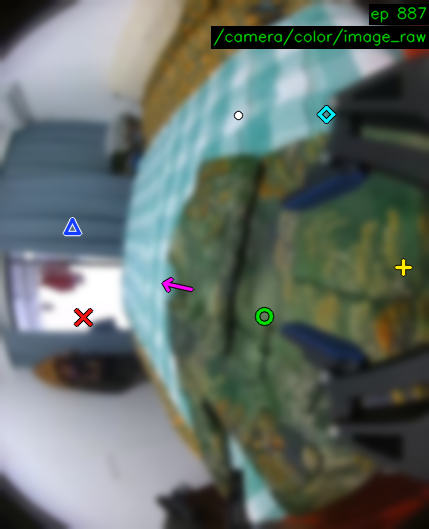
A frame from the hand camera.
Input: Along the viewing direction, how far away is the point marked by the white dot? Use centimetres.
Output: 38.0 cm.
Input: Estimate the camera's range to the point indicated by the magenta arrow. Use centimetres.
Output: 66.8 cm.
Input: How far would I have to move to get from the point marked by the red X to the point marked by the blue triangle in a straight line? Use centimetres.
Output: 162.4 cm.
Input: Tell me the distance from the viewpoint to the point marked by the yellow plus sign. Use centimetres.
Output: 11.5 cm.
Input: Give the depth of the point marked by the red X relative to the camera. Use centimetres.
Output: 268.3 cm.
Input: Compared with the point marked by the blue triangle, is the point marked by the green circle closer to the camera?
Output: Yes.
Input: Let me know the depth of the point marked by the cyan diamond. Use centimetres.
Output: 19.3 cm.
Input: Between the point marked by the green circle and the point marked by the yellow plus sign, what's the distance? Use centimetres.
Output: 17.6 cm.
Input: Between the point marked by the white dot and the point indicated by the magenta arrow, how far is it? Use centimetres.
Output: 55.5 cm.
